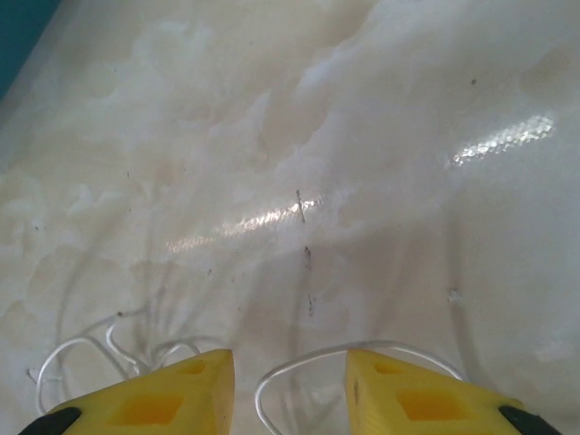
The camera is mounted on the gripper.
Query: Find which of the spot at pixel (37, 340) and the spot at pixel (521, 306) lies farther from the camera. Tell me briefly.
Result: The spot at pixel (37, 340), I'd say.
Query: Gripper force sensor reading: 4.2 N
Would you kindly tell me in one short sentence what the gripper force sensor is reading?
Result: The gripper force sensor is reading 4.2 N.
Query: Report the depth value at the pale table at (499, 140). Use centimeters. Tell me briefly.
Result: Its depth is about 9.3 cm.
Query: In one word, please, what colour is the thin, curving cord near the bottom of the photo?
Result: White
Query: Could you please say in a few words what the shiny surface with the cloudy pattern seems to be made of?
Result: Polished marble or marble-effect material
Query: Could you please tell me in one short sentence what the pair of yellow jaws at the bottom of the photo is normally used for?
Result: They are normally used for gripping and picking up objects.
Query: So how far is the pale table at (499, 140) from the spot at pixel (304, 137)? Use centimeters. Tell me briefly.
Result: Approximately 4.9 cm.
